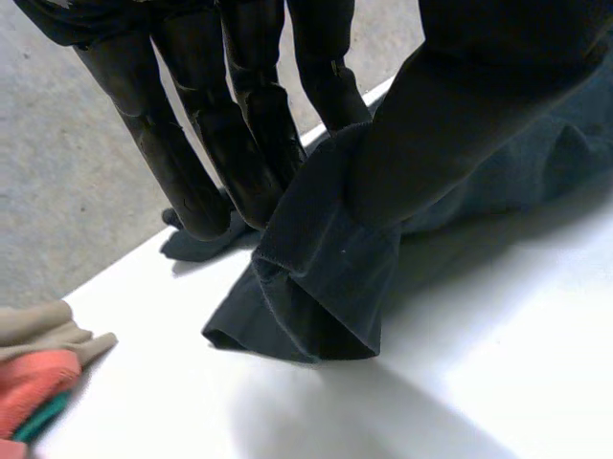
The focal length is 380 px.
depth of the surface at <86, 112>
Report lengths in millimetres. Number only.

583

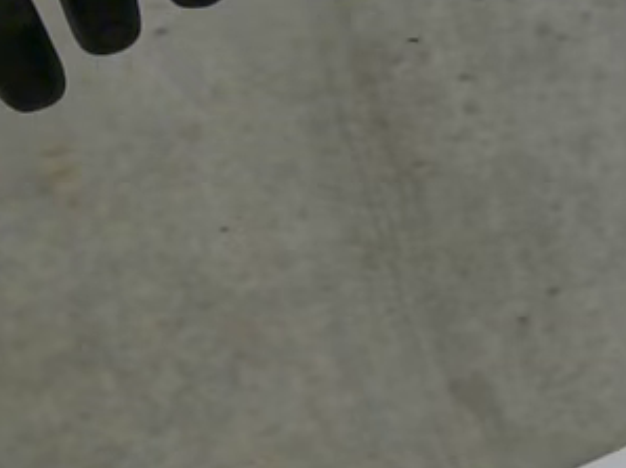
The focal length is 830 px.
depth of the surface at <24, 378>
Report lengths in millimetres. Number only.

665

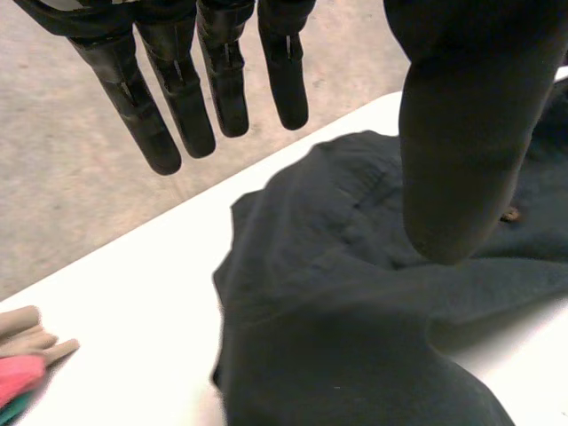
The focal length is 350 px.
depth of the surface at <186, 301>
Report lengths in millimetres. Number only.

390

